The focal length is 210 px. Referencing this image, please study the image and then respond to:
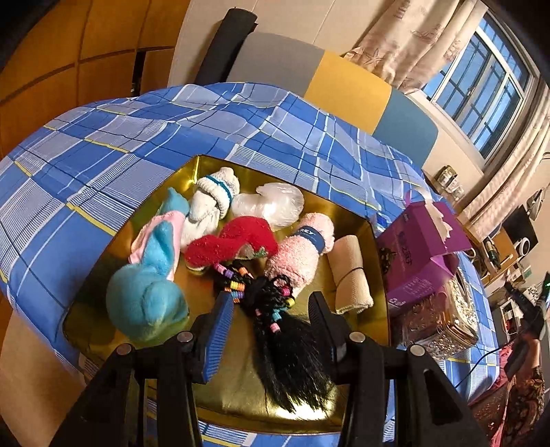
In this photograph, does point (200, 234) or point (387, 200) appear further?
point (387, 200)

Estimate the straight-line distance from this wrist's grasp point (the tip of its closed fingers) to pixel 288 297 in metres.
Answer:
0.059

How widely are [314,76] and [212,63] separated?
52.7 cm

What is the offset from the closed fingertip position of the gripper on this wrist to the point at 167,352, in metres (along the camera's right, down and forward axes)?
(-0.039, 0.008, -0.065)

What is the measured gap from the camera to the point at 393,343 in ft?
0.738

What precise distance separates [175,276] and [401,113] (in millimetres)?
1167

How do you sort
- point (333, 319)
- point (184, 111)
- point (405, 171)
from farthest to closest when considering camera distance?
point (405, 171), point (184, 111), point (333, 319)

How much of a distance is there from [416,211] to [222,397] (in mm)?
291

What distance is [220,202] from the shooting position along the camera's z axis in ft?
0.758

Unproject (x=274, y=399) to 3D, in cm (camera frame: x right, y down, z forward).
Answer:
(0.4, 14.6, 15.4)

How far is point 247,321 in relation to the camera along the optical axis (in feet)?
0.648

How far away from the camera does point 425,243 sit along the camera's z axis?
18.1 cm

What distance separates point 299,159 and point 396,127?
0.774 meters

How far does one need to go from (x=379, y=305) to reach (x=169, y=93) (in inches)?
31.54

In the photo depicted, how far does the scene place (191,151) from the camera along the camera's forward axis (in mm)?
351

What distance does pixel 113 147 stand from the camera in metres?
0.297

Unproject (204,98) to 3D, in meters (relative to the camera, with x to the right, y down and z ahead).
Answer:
(-0.216, -0.466, 0.555)

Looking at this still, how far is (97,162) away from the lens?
26.2cm

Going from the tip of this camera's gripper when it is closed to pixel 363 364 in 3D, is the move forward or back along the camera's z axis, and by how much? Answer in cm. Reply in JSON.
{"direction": "back", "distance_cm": 7.1}

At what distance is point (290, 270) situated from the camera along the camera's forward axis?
0.671 ft

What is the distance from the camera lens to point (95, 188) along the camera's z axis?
0.230 m

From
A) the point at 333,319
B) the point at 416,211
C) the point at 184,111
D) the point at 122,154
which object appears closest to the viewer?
the point at 333,319

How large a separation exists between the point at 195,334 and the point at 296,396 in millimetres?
140

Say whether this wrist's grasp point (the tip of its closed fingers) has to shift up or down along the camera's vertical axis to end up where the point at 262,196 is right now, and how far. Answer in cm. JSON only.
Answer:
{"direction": "up", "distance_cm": 8.5}

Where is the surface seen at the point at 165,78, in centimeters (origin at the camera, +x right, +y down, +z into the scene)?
(-67.1, -103.8, 93.8)

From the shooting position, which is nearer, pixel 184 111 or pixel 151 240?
pixel 151 240

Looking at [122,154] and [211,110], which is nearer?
[122,154]
